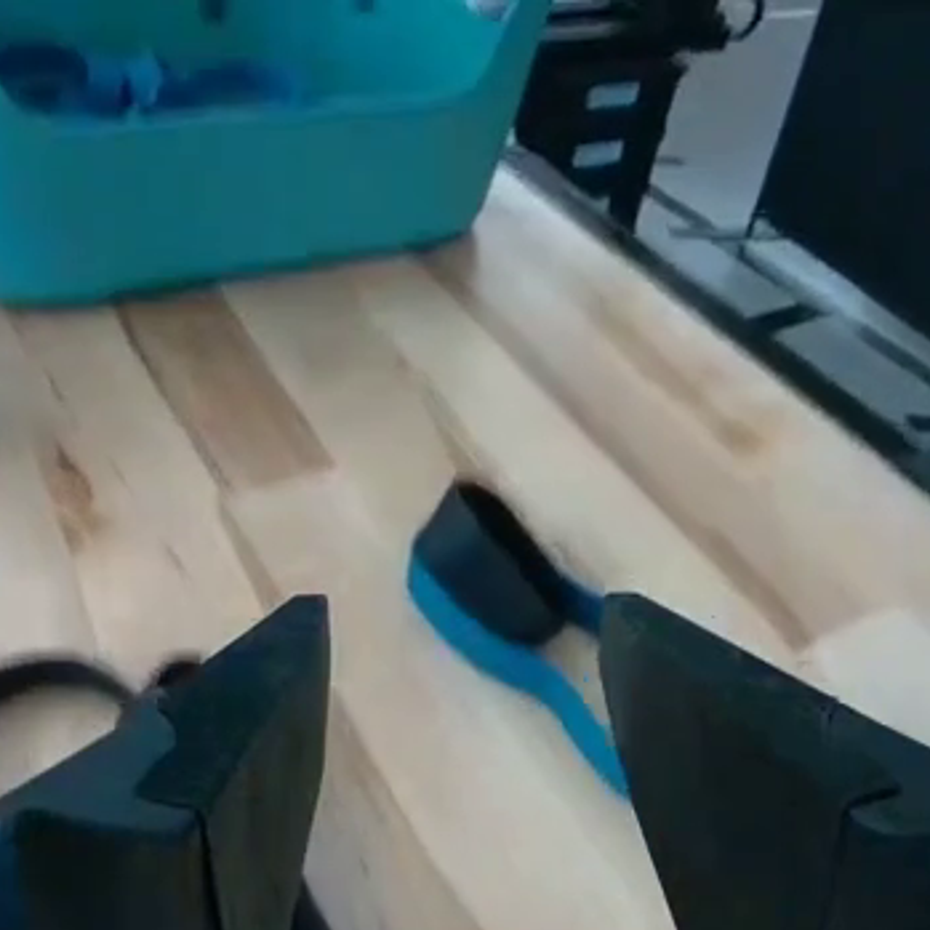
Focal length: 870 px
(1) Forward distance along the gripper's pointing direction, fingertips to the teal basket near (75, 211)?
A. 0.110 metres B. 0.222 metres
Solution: B
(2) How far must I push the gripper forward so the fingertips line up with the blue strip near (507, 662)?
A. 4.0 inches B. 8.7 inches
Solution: A
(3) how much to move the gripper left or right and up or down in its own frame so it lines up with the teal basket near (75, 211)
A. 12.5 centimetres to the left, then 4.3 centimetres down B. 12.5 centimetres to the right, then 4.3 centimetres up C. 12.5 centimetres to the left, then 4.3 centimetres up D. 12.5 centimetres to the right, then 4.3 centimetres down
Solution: C
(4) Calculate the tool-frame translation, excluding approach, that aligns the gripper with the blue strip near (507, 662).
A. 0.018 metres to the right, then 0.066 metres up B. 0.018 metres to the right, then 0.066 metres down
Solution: B
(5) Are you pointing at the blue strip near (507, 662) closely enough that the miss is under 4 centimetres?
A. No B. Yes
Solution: A
